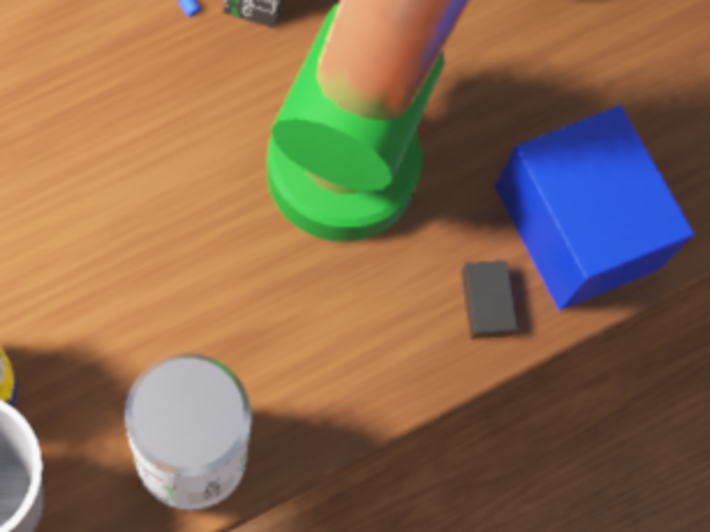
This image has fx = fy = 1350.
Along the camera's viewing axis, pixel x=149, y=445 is 68.9 centimetres out.
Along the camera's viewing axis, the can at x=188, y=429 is 69.3 centimetres out.
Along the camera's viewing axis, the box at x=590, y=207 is 81.8 centimetres out.
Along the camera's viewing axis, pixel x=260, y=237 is 86.1 centimetres out.
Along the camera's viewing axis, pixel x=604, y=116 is 83.8 centimetres out.
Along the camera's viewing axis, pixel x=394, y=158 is 74.7 centimetres out.
